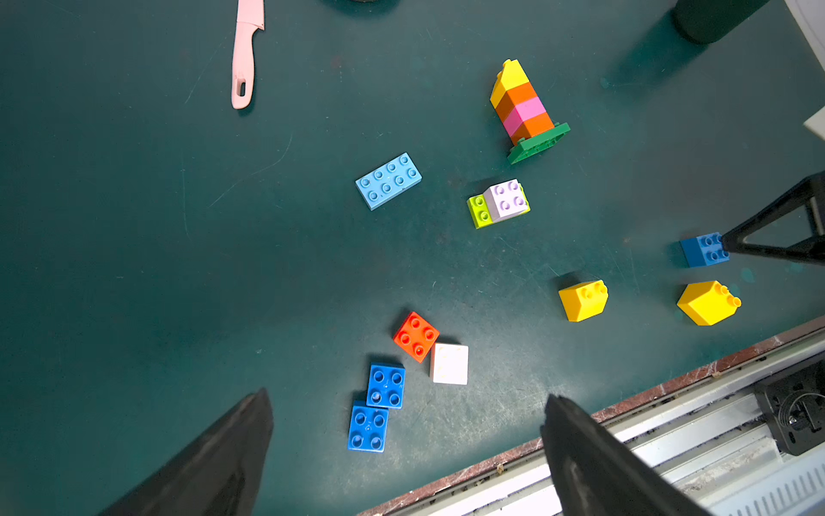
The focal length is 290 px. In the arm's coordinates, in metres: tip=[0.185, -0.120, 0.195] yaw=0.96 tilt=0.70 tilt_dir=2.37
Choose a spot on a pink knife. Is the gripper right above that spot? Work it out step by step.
Pink knife: pixel (242, 67)
Spot straight below the gripper: (382, 354)
Offset right in the image ≈ -0.154 m
Offset up in the image ≈ 0.276 m
Image right, in the arm's axes = (cos(yaw), sin(yaw)) = (cos(0.96), sin(0.96)) = (0.574, 0.819)
Image up, in the arm's axes = (-sin(yaw), cos(yaw)) = (-0.819, 0.574)
Move = offset right × image right + offset up × image up = -0.154 × (0.574, 0.819) + 0.276 × (-0.819, 0.574) = (-0.314, 0.032) m
New position = tip + move = (0.185, -0.120) + (-0.314, 0.032) = (-0.129, -0.088) m
Distance to move = √((-0.314)² + 0.032²) = 0.316 m
Lined up (within 0.02 m)? 0.316 ≥ 0.02, so no
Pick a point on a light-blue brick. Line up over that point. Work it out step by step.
Light-blue brick: pixel (396, 176)
Spot straight below the gripper: (382, 354)
Offset right in the image ≈ 0.011 m
Offset up in the image ≈ 0.165 m
Image right, in the arm's axes = (cos(yaw), sin(yaw)) = (cos(0.96), sin(0.96)) = (0.574, 0.819)
Image up, in the arm's axes = (-sin(yaw), cos(yaw)) = (-0.819, 0.574)
Move = offset right × image right + offset up × image up = 0.011 × (0.574, 0.819) + 0.165 × (-0.819, 0.574) = (-0.129, 0.104) m
New position = tip + move = (0.185, -0.120) + (-0.129, 0.104) = (0.056, -0.016) m
Distance to move = √((-0.129)² + 0.104²) = 0.166 m
Lined up to begin with (within 0.02 m)? 0.166 ≥ 0.02, so no
